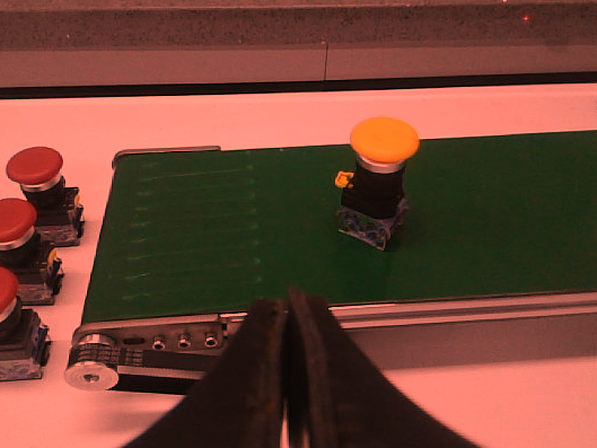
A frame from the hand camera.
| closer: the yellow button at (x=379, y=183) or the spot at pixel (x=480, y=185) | yellow button at (x=379, y=183) |
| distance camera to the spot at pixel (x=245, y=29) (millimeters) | 539 |
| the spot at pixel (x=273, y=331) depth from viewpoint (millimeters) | 101 |
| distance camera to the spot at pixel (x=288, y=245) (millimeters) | 347 |
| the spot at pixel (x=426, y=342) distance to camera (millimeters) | 380 |
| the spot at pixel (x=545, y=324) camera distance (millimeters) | 392 |
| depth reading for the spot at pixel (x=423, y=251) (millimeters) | 345 |
